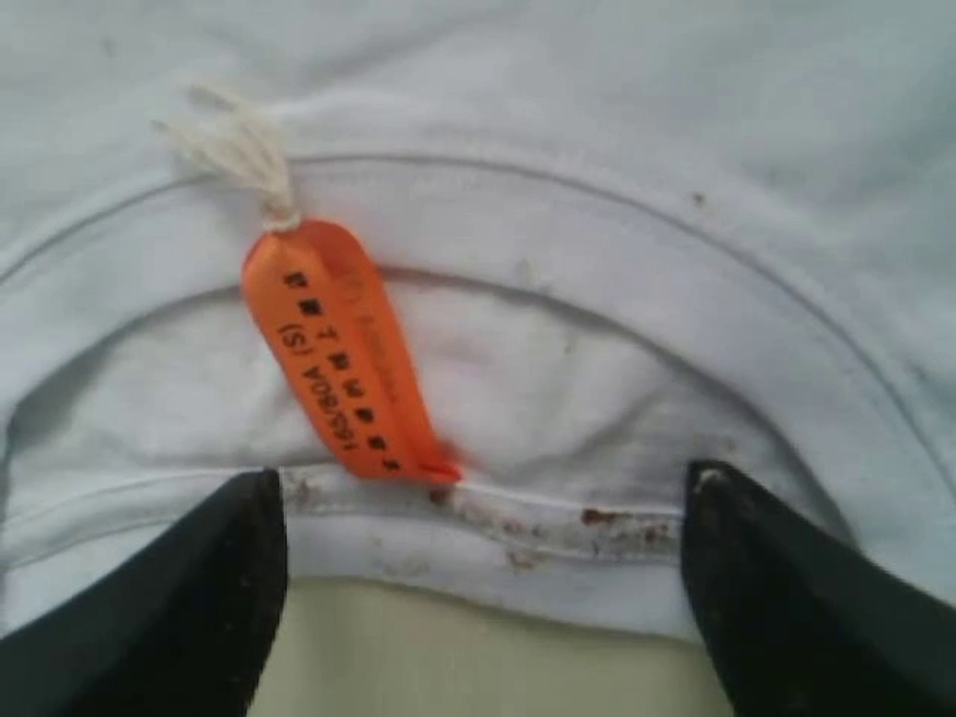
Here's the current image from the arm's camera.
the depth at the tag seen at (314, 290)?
111 mm
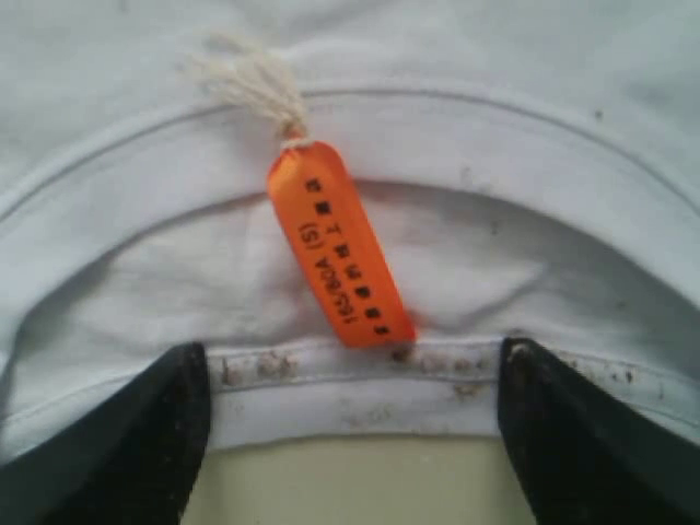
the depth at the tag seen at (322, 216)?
103 mm
